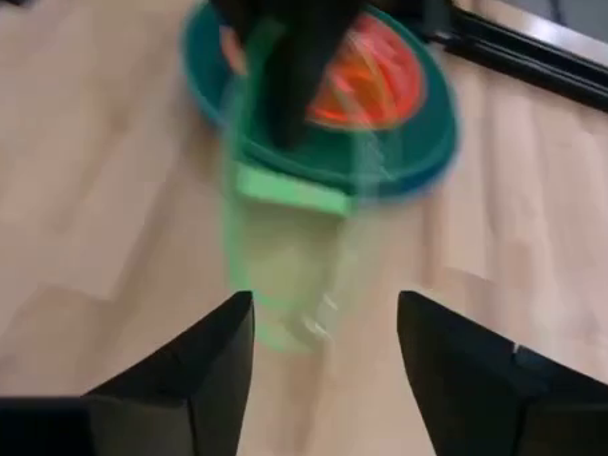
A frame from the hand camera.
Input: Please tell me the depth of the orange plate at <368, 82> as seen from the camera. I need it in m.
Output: 0.397 meters
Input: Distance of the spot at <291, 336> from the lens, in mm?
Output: 289 millimeters
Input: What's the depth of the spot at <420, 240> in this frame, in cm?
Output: 36.5 centimeters
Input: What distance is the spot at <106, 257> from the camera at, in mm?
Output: 280 millimeters
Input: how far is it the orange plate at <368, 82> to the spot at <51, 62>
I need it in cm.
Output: 27.2 centimeters
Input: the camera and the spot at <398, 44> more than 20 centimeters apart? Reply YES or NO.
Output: YES
